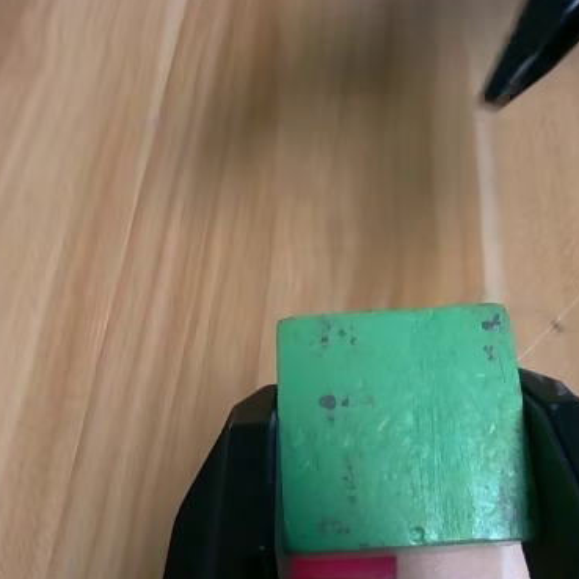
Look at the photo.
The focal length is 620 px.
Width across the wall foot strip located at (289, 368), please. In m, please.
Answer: I don't see any wall foot strip in this image.
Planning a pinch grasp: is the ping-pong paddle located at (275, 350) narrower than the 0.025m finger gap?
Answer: This photo doesn't show any ping-pong paddle.
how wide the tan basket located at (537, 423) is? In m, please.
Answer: I can't find the tan basket in this picture.
Give the pixel coordinates of a green block.
Answer: (404, 426)
